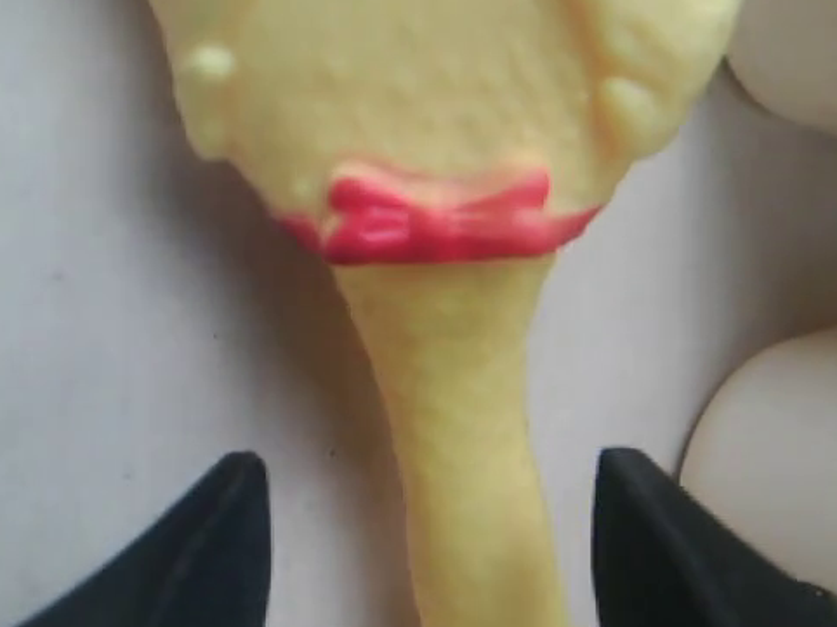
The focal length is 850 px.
Q1. vertical offset of the small rubber chicken from the tool axis in the gripper frame (cm)? Number only. Positive means up.
A1. 5.8

Q2. Could you estimate how far the small rubber chicken is from the camera (cm)? Number only.
A2. 10.8

